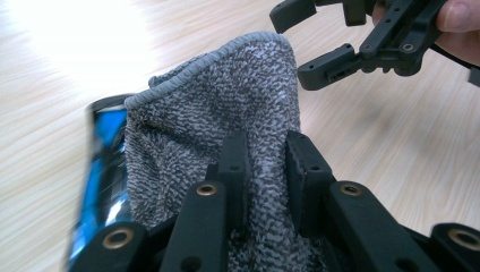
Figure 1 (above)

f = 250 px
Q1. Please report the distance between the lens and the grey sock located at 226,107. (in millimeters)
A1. 94

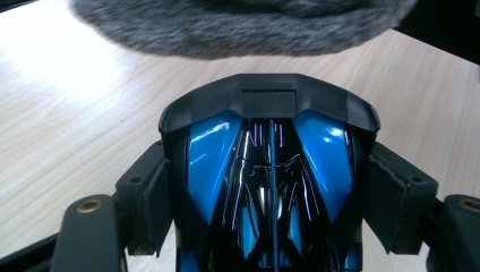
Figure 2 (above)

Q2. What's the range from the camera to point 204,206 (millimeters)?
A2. 72

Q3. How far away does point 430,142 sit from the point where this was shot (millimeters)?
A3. 242

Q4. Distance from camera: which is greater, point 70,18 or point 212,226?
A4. point 70,18

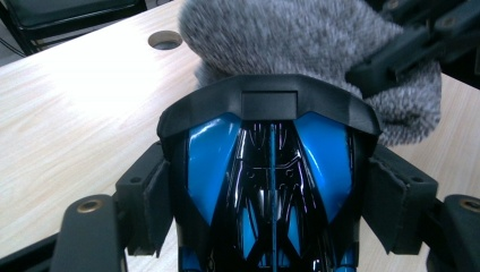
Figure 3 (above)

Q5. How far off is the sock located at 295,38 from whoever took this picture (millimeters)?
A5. 126

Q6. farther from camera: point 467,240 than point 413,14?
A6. No

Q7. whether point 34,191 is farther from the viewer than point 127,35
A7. No

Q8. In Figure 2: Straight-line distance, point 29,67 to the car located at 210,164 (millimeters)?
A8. 279

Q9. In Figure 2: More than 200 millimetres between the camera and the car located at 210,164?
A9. No

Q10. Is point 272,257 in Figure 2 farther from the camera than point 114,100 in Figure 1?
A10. No

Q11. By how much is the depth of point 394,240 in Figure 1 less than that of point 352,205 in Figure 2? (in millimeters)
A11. 25

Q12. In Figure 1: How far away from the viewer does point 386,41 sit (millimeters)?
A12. 166

